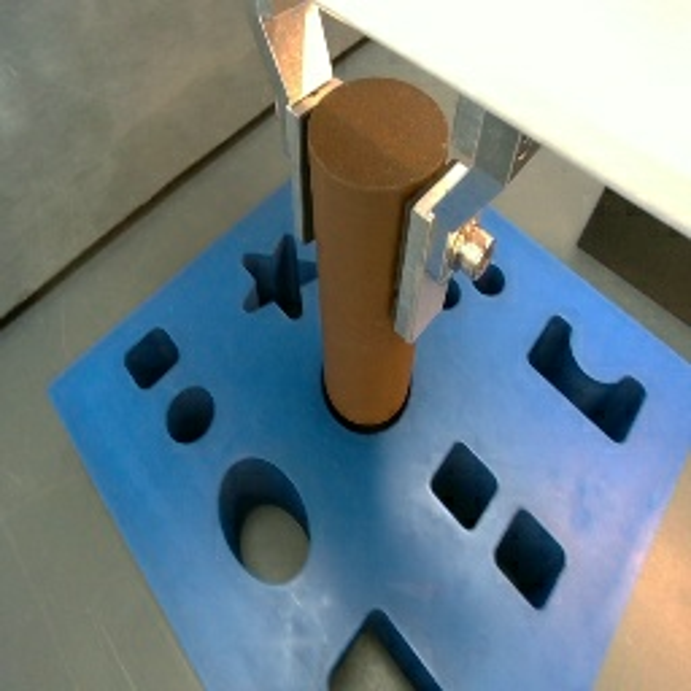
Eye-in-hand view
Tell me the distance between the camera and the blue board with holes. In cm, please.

17.2 cm

